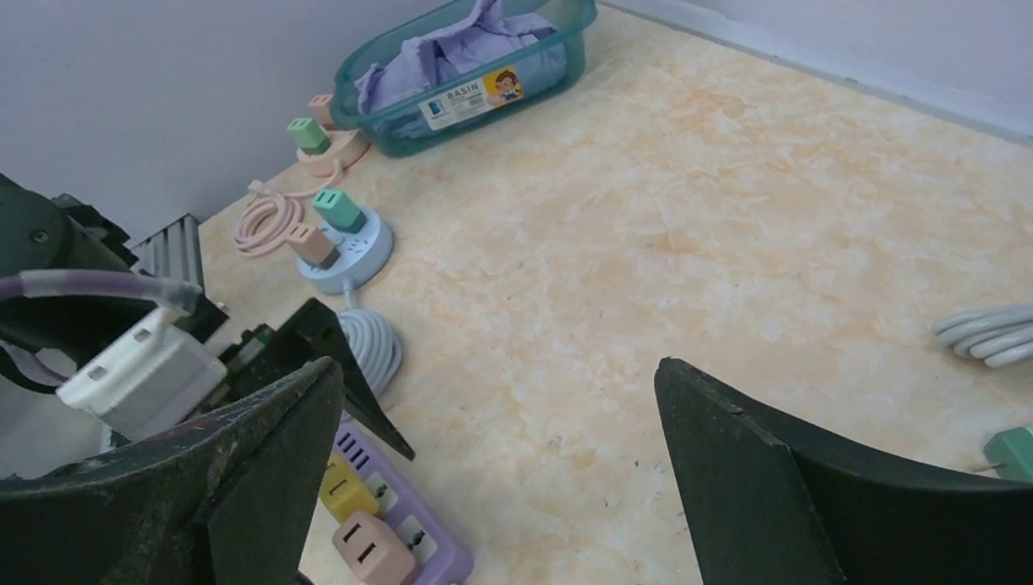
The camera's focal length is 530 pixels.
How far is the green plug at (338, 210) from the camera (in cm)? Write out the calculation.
True size ≈ 5.7 cm
Edge pixels: (319, 193), (359, 229)
Apparent size = √((359 − 319)² + (229 − 193)²) = 54 px
Distance = focal length × true size / apparent size = 530 × 5.7 / 54 = 55.9 cm
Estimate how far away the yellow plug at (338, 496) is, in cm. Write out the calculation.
True size ≈ 2.5 cm
Edge pixels: (327, 506), (359, 479)
Apparent size = √((359 − 327)² + (506 − 479)²) = 42 px
Distance = focal length × true size / apparent size = 530 × 2.5 / 42 = 31.5 cm
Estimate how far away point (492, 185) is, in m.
0.613
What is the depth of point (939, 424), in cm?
31.6
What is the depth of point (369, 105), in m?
0.699
